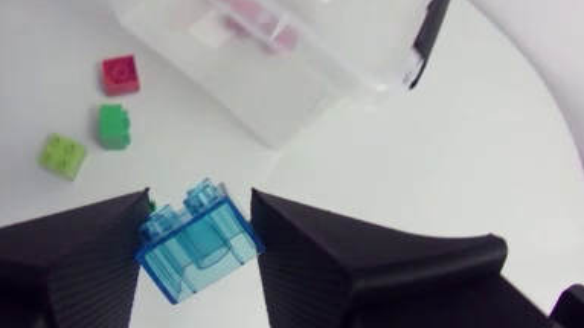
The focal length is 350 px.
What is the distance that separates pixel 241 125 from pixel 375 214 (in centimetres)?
16.2

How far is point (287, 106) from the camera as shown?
34.6 cm

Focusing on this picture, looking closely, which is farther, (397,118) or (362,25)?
(397,118)

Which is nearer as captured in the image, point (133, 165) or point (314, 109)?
point (133, 165)

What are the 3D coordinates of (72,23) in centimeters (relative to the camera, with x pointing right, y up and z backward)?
(-23.3, 14.9, -29.7)

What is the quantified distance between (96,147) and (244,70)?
165 mm

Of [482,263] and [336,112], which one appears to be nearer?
[482,263]

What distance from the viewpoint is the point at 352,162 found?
0.354 metres

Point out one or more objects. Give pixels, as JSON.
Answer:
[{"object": "translucent blue brick", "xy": [202, 246]}]

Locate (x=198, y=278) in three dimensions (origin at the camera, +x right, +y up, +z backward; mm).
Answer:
(-22, -30, -85)

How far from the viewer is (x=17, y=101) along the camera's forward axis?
0.256 meters

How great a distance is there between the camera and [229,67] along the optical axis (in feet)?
1.111

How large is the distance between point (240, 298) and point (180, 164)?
130 millimetres

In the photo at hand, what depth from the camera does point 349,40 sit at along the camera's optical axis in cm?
35.0

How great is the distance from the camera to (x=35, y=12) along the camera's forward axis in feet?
0.934

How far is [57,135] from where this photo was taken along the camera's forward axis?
0.808 feet

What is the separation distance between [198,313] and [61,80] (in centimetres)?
25.7

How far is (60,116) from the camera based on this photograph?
0.881 ft
